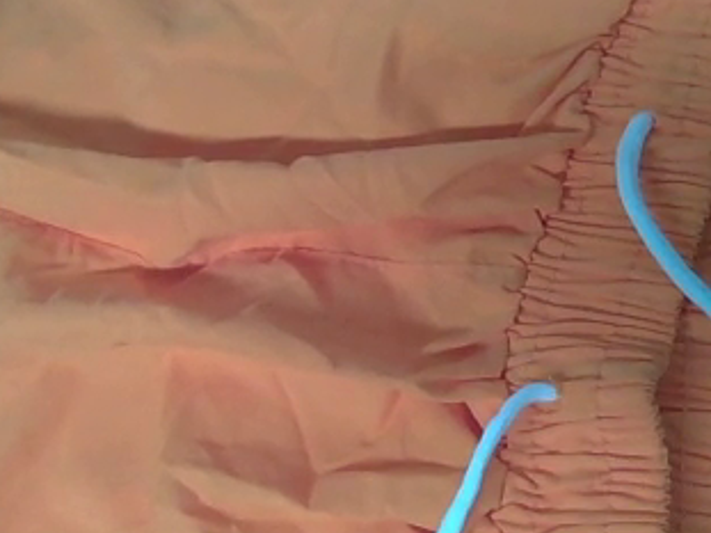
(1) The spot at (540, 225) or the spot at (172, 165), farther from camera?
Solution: the spot at (172, 165)
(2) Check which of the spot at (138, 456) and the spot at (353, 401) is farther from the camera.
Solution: the spot at (138, 456)
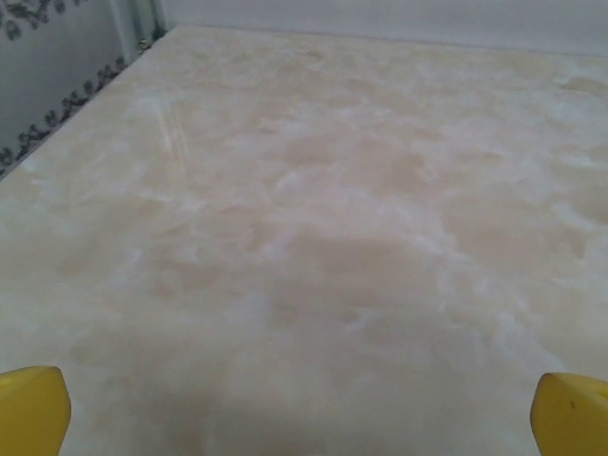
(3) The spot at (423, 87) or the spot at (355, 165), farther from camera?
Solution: the spot at (423, 87)
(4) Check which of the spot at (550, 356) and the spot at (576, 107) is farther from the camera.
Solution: the spot at (576, 107)
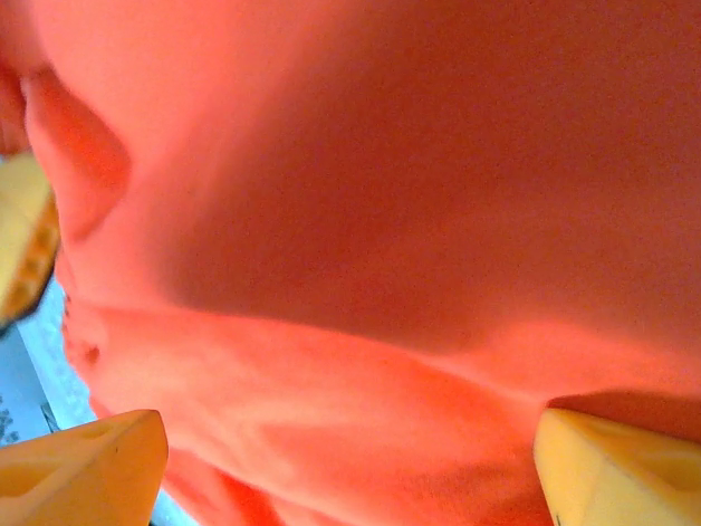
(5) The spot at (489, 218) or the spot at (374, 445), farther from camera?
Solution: the spot at (374, 445)
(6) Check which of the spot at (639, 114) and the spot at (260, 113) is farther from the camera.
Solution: the spot at (260, 113)
